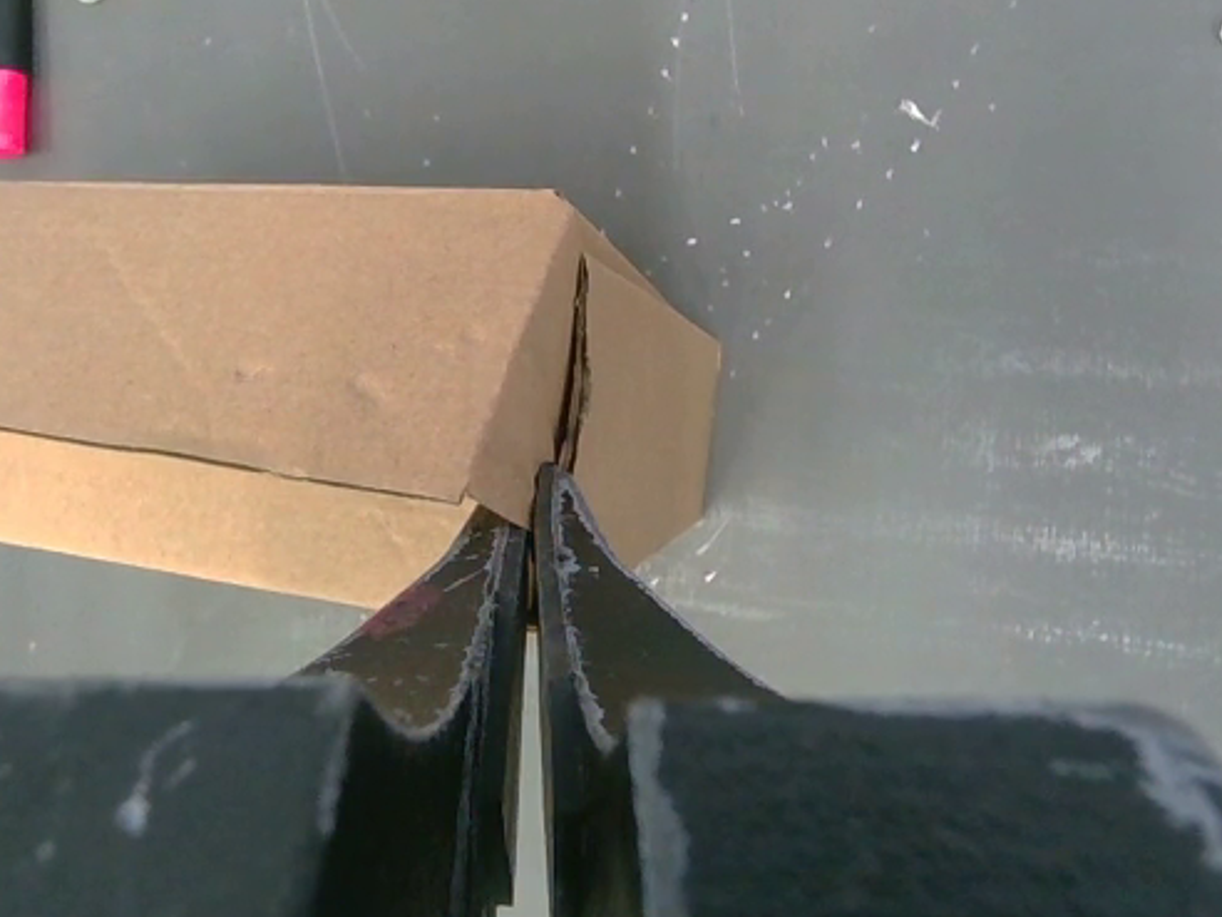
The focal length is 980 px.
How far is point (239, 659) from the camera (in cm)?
37.2
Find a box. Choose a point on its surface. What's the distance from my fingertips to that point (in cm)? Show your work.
Where the fingertips would meet: at (534, 493), depth ≈ 14.9 cm
Box: at (269, 388), depth ≈ 14.9 cm
Ahead = object depth - fingertip depth = 14.9 - 14.9 = 0.0 cm
Right of the fingertips ≈ -4.1 cm
Down from the fingertips ≈ -1.6 cm
Total distance = sqrt(ahead^2 + right^2 + down^2) = sqrt(0.0^2 + (-4.1)^2 + (-1.6)^2) = 4.4 cm
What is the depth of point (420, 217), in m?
0.159
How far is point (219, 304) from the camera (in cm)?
16.1
